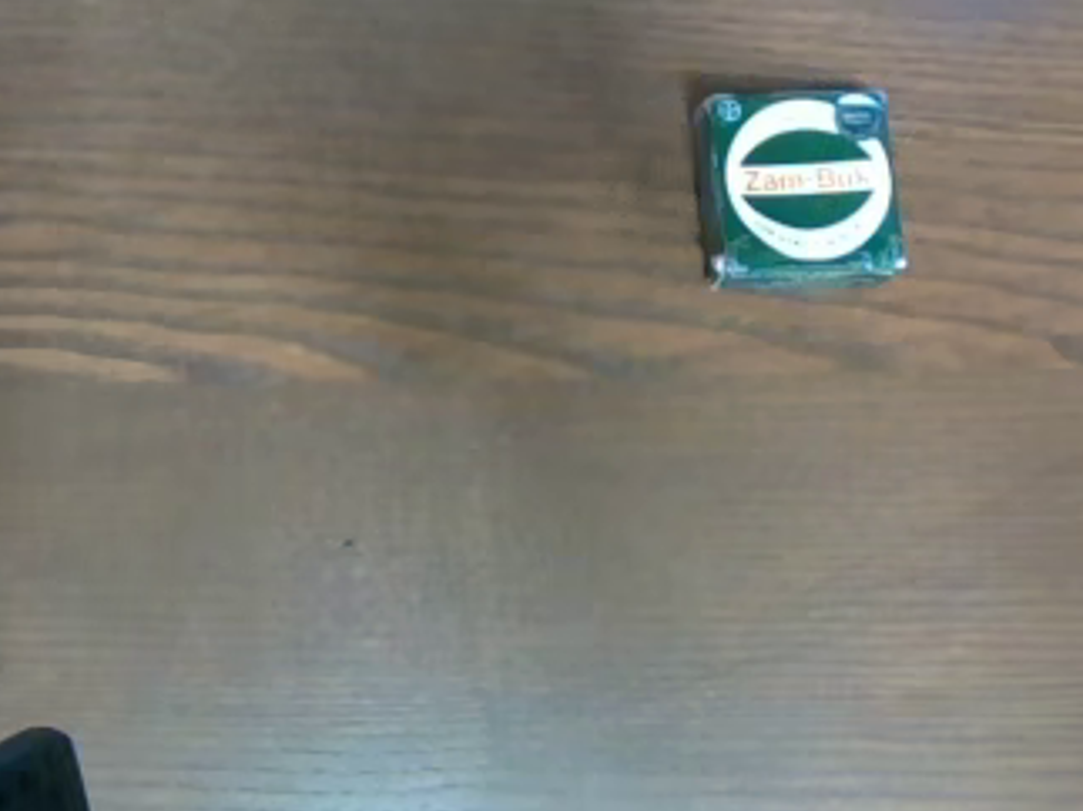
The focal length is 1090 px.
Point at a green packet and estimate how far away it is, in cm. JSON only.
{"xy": [799, 192], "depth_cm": 36.2}
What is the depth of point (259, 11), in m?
0.380
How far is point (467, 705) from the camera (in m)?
0.350
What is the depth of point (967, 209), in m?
0.393
